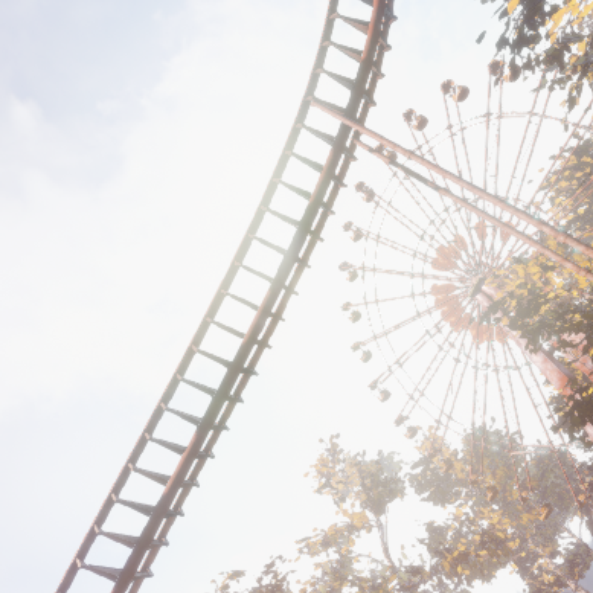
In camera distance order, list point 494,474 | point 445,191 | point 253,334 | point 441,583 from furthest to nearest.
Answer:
point 494,474 > point 441,583 > point 253,334 > point 445,191

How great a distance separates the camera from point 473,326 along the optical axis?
5274cm

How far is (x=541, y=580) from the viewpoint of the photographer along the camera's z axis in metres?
77.0

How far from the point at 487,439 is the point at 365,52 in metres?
75.5

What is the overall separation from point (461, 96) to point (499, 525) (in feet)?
186

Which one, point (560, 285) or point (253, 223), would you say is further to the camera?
point (560, 285)

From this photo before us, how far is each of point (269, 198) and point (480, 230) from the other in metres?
42.0

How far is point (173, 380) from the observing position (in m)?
13.8

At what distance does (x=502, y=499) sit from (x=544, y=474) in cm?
721

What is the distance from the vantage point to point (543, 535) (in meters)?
73.2

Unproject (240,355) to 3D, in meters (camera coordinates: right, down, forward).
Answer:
(-1.59, 1.62, 13.75)

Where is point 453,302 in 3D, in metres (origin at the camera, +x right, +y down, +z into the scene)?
(17.42, 0.51, 54.42)

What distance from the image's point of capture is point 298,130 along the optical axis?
46.3ft

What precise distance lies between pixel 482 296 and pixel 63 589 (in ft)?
142

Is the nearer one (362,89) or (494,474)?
(362,89)

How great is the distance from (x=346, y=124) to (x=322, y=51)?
9.91 ft

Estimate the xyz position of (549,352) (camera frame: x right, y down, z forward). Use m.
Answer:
(22.37, 4.85, 43.62)

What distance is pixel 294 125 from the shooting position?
14.0m

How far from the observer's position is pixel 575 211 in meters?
69.6

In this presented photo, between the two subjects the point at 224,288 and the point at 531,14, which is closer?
the point at 224,288

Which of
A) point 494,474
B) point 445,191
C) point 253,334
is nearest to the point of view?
point 445,191

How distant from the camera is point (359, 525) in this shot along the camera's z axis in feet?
199

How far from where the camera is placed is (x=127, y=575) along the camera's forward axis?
43.4 feet
